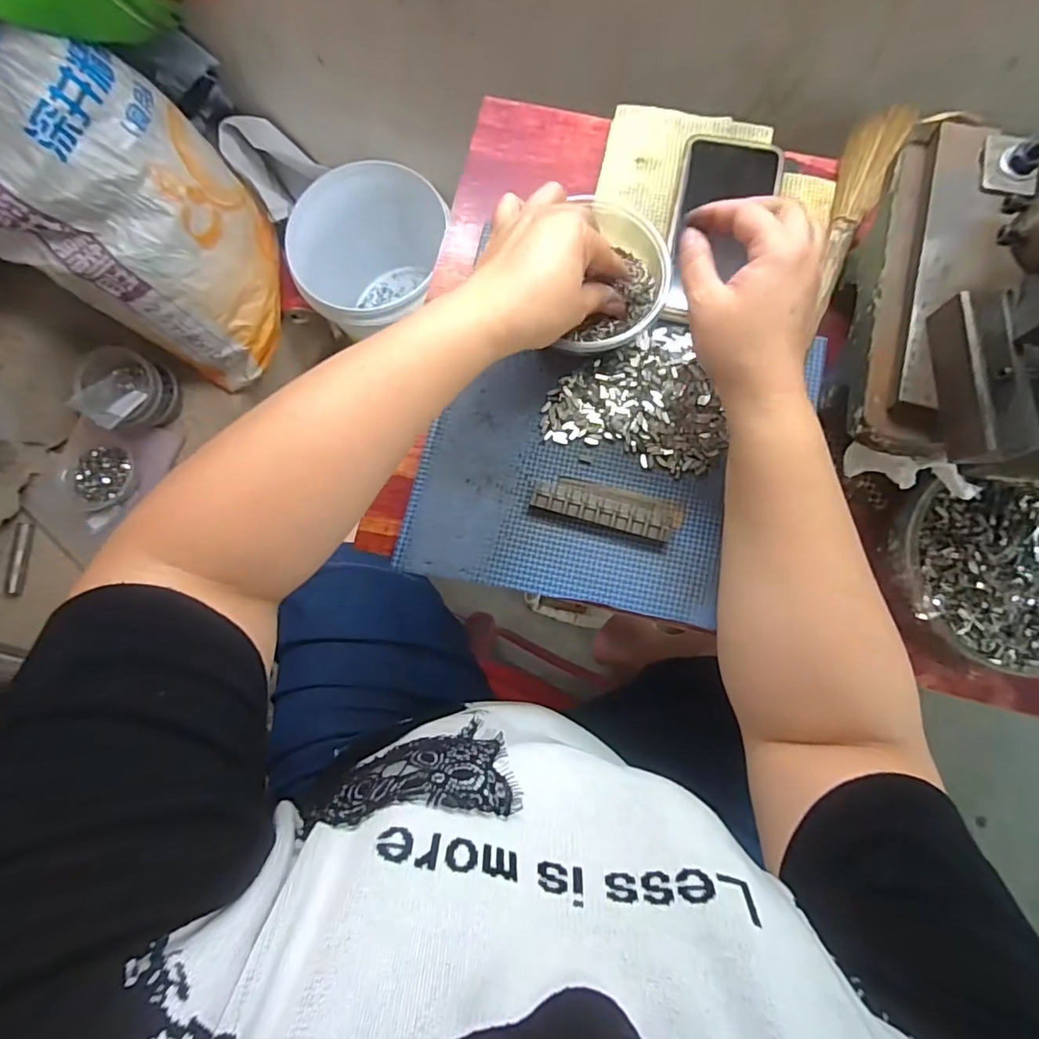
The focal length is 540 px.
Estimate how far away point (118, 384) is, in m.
0.795
